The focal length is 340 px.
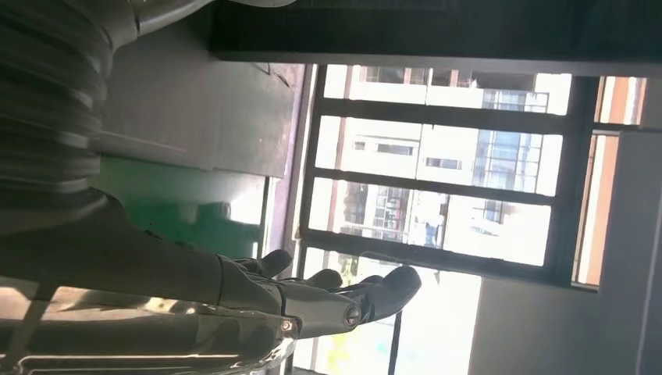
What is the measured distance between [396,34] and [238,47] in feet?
0.649

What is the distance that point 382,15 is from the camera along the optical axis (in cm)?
38.2

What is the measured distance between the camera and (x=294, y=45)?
1.342ft

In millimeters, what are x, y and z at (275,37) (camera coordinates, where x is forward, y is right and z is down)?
(413, -67, -190)

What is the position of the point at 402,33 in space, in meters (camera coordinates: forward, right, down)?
(0.377, 0.082, -0.179)

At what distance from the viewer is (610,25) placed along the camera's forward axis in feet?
1.077

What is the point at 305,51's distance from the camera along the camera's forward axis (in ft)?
1.335

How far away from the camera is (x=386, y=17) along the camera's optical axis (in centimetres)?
38.1

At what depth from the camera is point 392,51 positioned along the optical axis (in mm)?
380

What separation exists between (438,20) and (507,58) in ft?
0.278

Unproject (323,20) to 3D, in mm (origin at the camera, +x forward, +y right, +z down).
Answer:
(399, -7, -204)

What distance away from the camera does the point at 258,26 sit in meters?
0.418

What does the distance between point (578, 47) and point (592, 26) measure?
0.072 ft

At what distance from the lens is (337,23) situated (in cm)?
39.5

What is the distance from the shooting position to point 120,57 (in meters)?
0.313

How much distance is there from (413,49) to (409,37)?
0.050 ft
